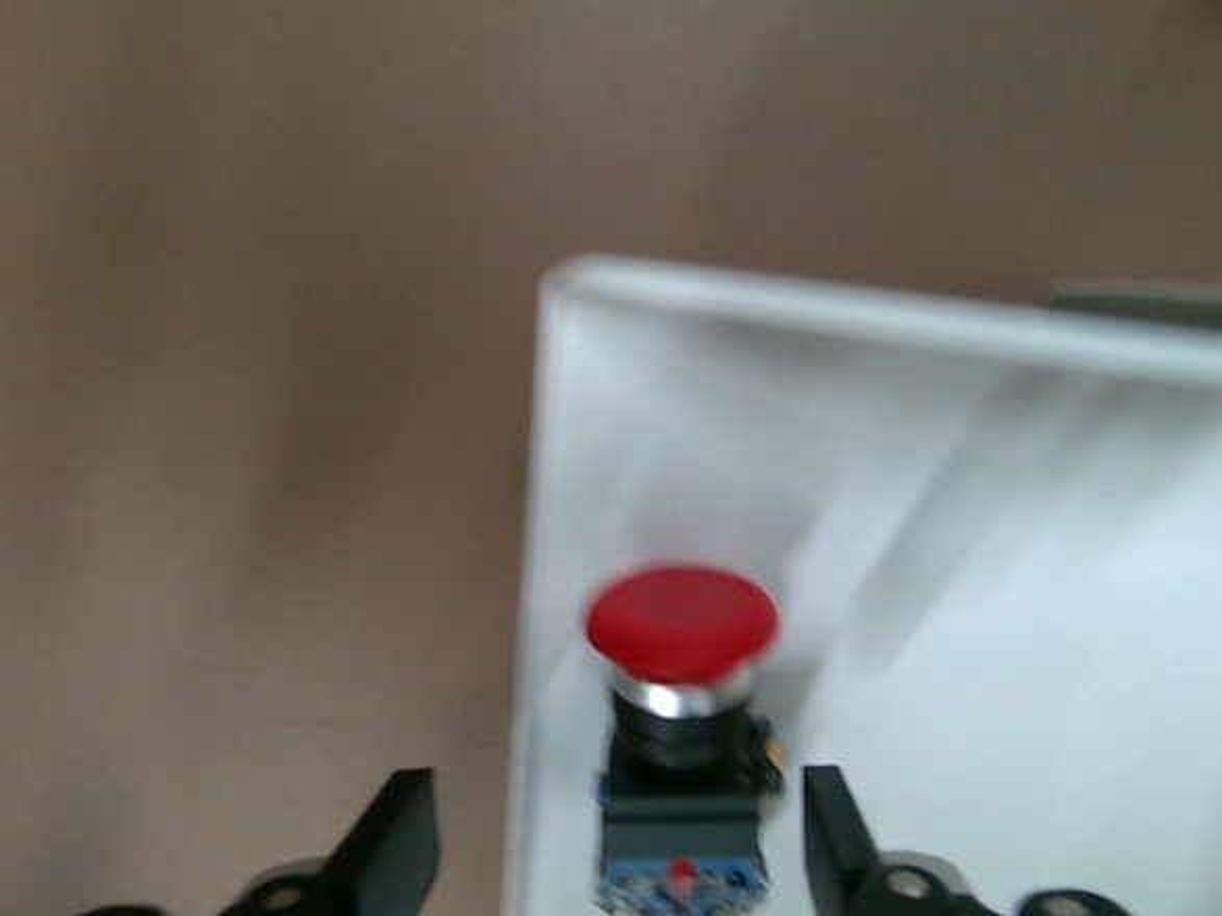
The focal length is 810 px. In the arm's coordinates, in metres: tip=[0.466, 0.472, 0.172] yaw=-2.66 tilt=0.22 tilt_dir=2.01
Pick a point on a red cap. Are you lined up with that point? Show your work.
Red cap: pixel (673, 623)
Where the gripper would land: (630, 655)
Offset right in the image ≈ 0.011 m
Offset up in the image ≈ 0.007 m
Image right, in the arm's axes = (cos(yaw), sin(yaw)) = (cos(-2.66), sin(-2.66)) = (-0.886, -0.463)
Image up, in the arm's axes = (-sin(yaw), cos(yaw)) = (0.463, -0.886)
Move = offset right × image right + offset up × image up = 0.011 × (-0.886, -0.463) + 0.007 × (0.463, -0.886) = (-0.007, -0.011) m
Goal = tip + move = (0.466, 0.472) + (-0.007, -0.011) = (0.459, 0.461) m
Length of the move = √((-0.007)² + (-0.011)²) = 0.013 m
Lined up (within 0.02 m)? 0.013 < 0.02, so yes
